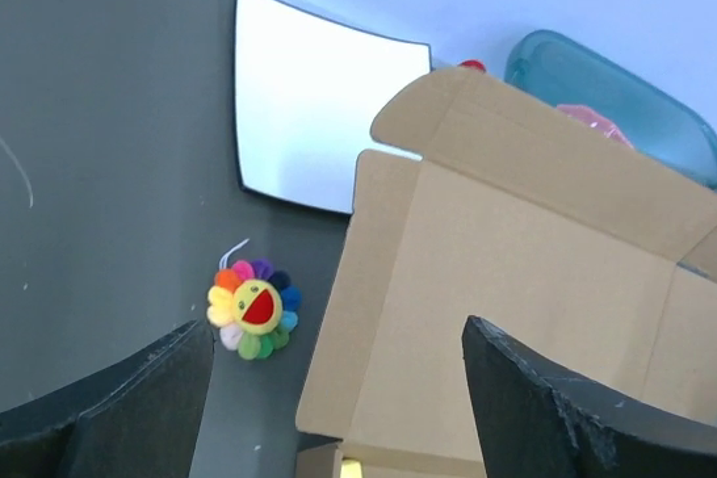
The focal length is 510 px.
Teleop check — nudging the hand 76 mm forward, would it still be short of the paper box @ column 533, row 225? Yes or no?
Yes.
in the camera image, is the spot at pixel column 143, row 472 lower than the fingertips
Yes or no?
Yes.
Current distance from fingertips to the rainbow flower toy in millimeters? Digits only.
223
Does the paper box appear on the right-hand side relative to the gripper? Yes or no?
Yes.
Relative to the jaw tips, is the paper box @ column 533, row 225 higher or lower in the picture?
Higher.
